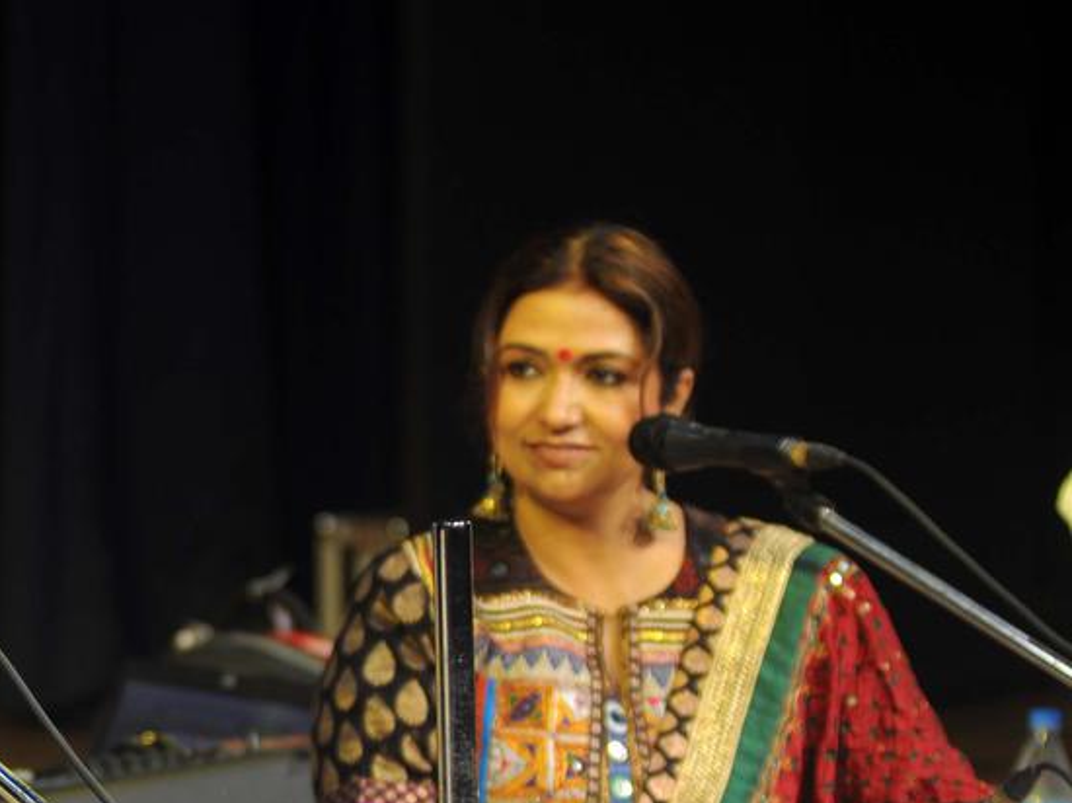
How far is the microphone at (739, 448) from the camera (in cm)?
621.5
